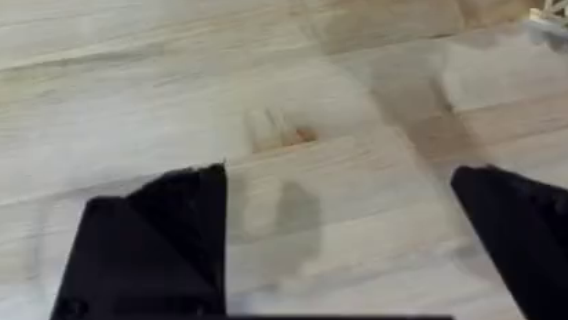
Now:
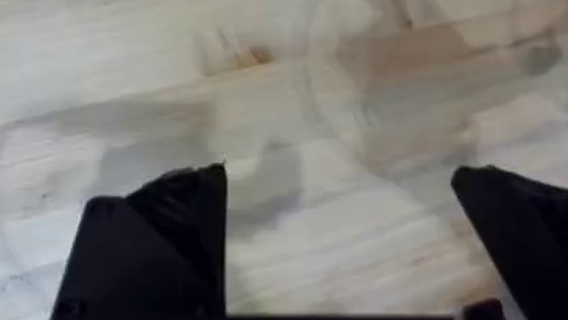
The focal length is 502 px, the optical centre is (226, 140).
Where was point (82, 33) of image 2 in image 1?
[141, 111]
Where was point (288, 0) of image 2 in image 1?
[332, 83]
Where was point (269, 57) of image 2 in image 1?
[313, 136]
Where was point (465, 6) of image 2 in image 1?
[503, 91]
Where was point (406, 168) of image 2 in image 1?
[448, 248]
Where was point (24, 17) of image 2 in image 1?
[91, 95]
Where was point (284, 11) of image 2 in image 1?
[328, 94]
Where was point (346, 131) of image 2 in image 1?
[388, 209]
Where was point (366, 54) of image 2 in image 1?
[406, 135]
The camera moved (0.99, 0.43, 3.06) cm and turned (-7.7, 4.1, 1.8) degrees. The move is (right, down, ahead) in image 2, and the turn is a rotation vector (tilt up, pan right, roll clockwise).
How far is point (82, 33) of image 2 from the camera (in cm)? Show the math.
Match in image 1: (141, 111)
Lens distortion: small
Without the rotation = (141, 111) rotated by (7.7, -4.1, -1.8) degrees = (100, 45)
Shift in x = 100 - 82 = 18 px
Pixels from centre = 100 - 226 = -126 px
Depth = (focal length × move right - pixels from centre × move ahead) / shift = (502 × 0.99 - (-126) × 3.06) / 18 = (496.98 - (-385.56)) / 18 = 882.54 / 18 = 49.0 cm
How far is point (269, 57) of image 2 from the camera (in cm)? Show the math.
Match in image 1: (313, 136)
Lens distortion: small
Without the rotation = (313, 136) rotated by (7.7, -4.1, -1.8) degrees = (276, 66)
Shift in y = 66 - 57 = 9 px, too small to triangulate
Estimated depth ≈ 52.0 cm
